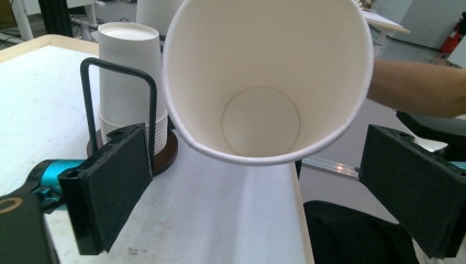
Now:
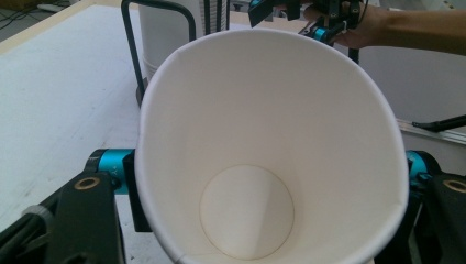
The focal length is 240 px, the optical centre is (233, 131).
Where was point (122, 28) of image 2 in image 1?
[78, 73]
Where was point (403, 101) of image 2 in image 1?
[346, 149]
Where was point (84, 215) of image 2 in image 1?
on the gripper
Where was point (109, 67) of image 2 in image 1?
[58, 115]
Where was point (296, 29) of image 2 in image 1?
hidden
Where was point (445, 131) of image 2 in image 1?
hidden
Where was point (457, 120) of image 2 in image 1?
hidden
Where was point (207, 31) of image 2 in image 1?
hidden
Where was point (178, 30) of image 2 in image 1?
[139, 92]
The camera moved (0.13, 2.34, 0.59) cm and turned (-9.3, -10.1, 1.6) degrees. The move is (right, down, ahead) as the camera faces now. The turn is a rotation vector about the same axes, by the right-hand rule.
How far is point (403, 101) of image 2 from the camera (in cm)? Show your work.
In image 1: (346, 149)
Lens distortion: small
With the camera's turn undone = (346, 149) rotated by (9.3, 10.1, -1.6) degrees = (403, 106)
Disparity in y = 106 - 101 = 5 px, too small to triangulate
Depth ≈ 131.5 cm
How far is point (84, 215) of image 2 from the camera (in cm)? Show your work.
In image 1: it moves with the camera, so can't triangulate
Depth ≈ 5.8 cm
